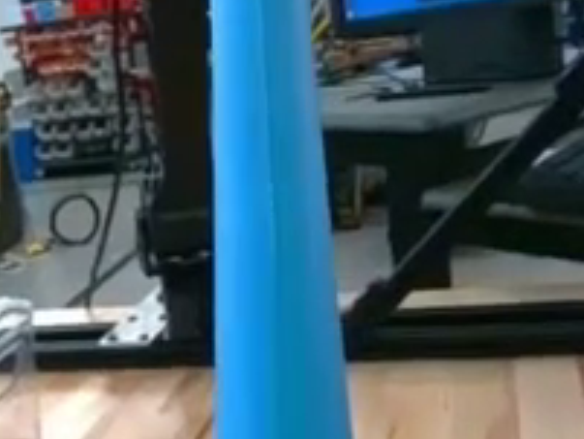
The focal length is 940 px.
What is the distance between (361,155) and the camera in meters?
1.15

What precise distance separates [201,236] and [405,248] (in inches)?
17.47

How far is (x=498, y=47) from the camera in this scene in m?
1.26

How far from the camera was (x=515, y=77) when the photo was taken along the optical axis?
1265mm

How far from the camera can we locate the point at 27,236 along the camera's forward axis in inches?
179.98

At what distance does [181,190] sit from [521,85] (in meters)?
0.63

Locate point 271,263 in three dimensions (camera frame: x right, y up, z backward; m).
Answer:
(-0.002, -0.004, -0.092)

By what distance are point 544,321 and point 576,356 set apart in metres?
0.05

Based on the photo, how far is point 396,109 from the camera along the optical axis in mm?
1172

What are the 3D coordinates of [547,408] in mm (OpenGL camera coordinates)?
(174, -131, -661)

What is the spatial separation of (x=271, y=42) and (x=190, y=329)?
724mm

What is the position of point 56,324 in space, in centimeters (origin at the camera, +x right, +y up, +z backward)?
(-23.5, -10.4, -91.5)

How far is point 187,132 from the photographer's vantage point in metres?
0.70

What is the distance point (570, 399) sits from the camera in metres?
0.67

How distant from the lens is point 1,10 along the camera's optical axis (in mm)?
5050

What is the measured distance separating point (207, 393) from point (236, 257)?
0.67 m

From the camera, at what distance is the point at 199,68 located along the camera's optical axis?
678 millimetres
